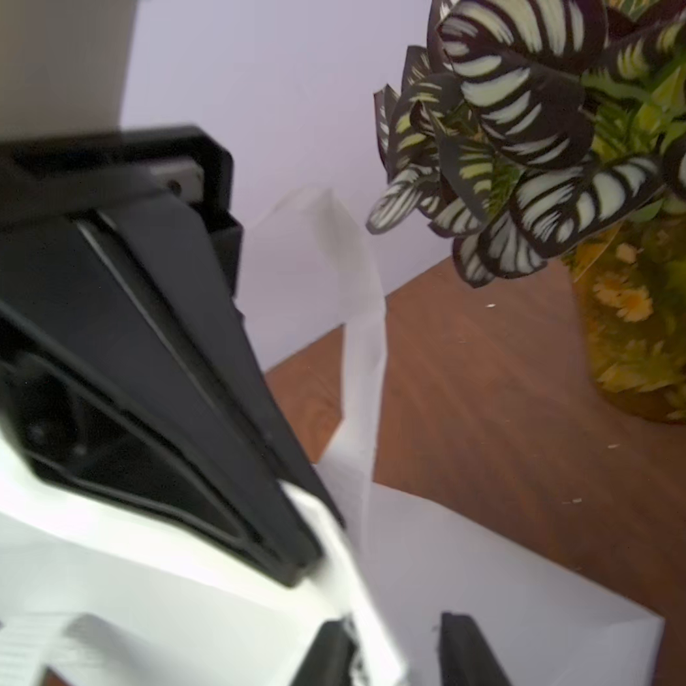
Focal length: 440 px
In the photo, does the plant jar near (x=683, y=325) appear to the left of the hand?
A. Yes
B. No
B.

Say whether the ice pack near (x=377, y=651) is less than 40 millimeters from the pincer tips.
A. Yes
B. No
A.

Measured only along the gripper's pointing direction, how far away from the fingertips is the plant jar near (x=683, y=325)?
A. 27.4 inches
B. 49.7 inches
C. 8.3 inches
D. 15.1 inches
C.

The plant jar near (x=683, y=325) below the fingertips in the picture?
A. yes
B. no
B.

